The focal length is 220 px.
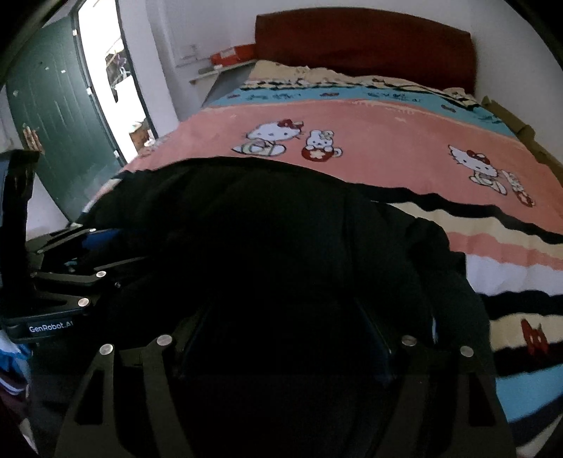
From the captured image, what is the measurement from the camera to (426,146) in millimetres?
416

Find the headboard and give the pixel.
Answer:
(362,46)

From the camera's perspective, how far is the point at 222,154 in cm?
44.2

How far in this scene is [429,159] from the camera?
0.38m

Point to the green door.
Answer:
(52,123)

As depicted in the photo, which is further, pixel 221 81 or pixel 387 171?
pixel 221 81

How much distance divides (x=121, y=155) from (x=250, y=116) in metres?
1.78

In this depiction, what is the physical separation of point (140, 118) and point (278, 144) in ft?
9.10

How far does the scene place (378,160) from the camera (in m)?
0.38

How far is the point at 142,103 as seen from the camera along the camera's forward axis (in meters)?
0.98

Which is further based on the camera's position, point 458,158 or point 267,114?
point 267,114

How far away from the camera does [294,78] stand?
1007 millimetres

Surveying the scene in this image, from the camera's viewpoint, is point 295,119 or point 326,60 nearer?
point 295,119

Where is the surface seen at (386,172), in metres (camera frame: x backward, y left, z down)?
(-0.355, -0.185, -0.122)

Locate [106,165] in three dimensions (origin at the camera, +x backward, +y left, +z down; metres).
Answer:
(-1.399, 1.659, -0.679)

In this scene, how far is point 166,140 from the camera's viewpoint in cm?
60.6

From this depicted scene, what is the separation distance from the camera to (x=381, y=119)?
530 mm

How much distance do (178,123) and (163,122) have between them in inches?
5.52

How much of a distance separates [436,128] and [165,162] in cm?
79.1
